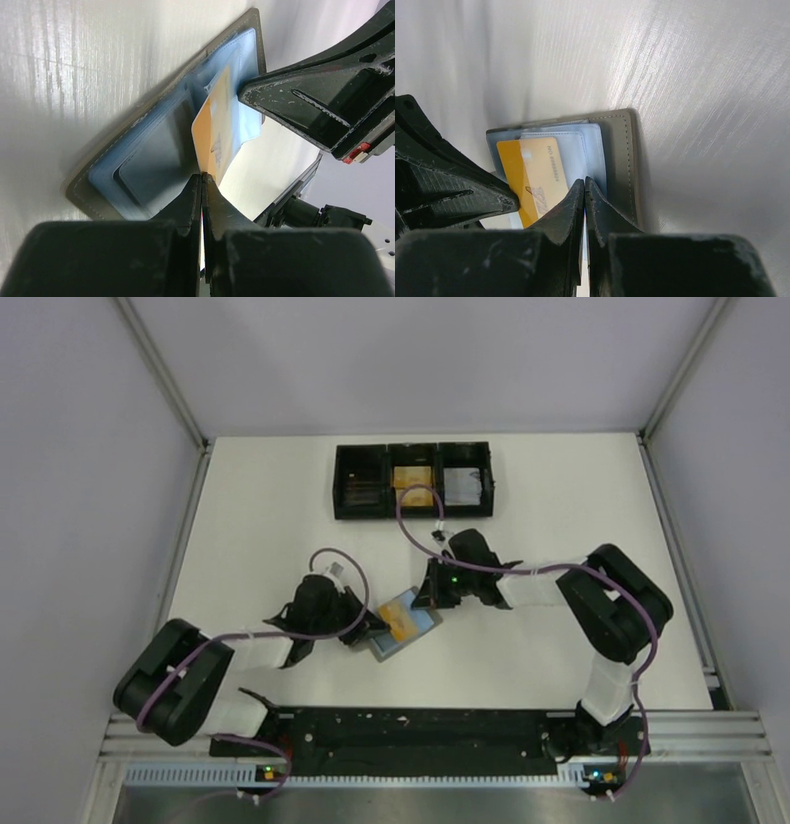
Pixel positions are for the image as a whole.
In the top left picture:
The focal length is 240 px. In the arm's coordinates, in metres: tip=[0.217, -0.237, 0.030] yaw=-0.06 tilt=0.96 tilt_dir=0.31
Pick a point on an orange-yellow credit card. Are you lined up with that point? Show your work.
Orange-yellow credit card: pixel (216, 133)
Going straight down, the gripper lands at: (185, 171)
Error right in the image ≈ 0.021 m
Error up in the image ≈ 0.022 m
Image right, in the arm's axes = (cos(yaw), sin(yaw)) = (cos(-0.06), sin(-0.06)) = (0.998, -0.060)
Image up, in the arm's axes = (-sin(yaw), cos(yaw)) = (0.060, 0.998)
Move = error right × image right + error up × image up = 0.021 × (0.998, -0.060) + 0.022 × (0.060, 0.998) = (0.022, 0.021) m
Goal = tip + move = (0.217, -0.237) + (0.022, 0.021) = (0.239, -0.216) m
Length of the move = √(0.022² + 0.021²) = 0.030 m
Lined up (within 0.02 m)? 0.030 ≥ 0.02, so no
